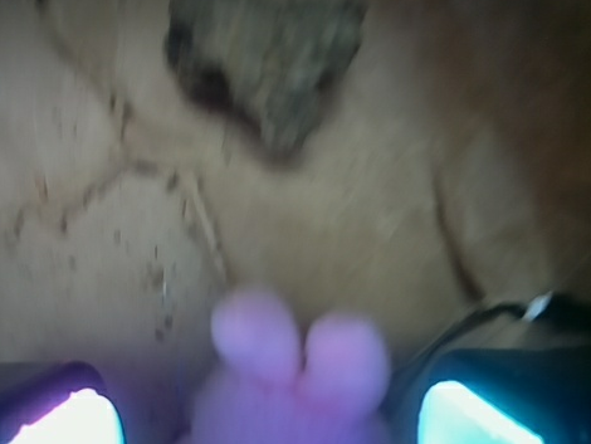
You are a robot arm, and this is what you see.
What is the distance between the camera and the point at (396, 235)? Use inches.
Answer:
5.4
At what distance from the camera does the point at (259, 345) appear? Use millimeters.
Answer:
86
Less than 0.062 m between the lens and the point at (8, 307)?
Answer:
No.
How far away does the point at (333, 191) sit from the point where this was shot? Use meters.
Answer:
0.133
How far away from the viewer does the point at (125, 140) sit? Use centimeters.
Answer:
11.5
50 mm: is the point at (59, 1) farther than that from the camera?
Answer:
Yes.
